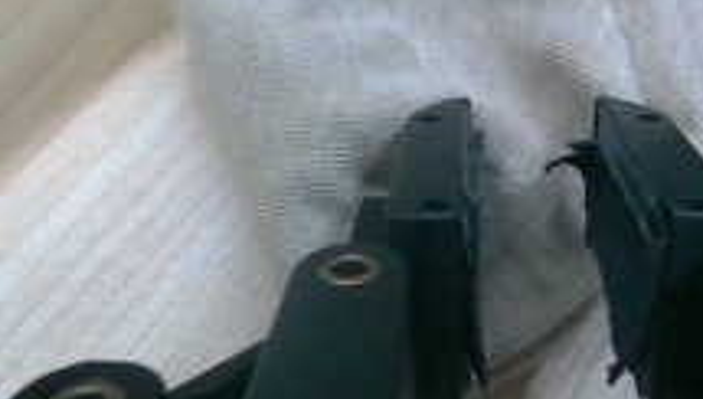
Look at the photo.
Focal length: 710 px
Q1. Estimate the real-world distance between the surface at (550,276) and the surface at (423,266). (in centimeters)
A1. Approximately 3.2 cm

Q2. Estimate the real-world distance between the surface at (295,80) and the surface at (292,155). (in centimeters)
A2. Approximately 1.0 cm

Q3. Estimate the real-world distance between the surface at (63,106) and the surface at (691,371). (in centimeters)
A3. Approximately 11.5 cm

